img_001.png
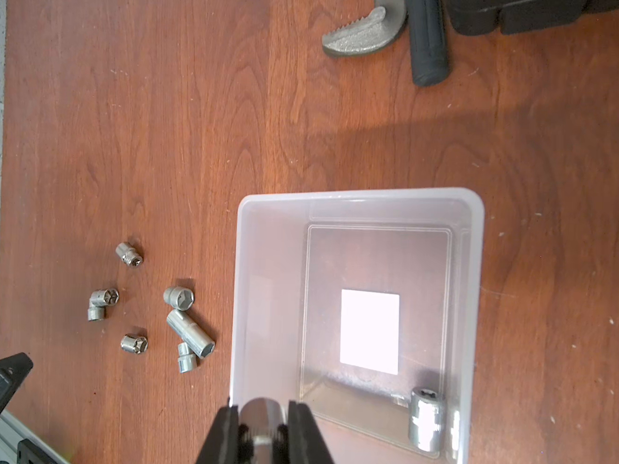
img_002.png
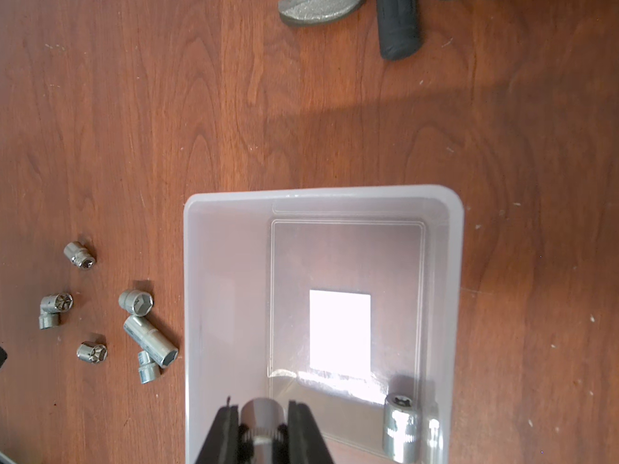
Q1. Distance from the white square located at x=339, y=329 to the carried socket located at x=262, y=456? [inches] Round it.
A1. ~5 inches.

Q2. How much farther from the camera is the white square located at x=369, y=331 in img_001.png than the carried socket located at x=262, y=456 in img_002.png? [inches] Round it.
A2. 5 inches.

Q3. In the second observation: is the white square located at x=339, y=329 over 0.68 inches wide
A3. Yes.

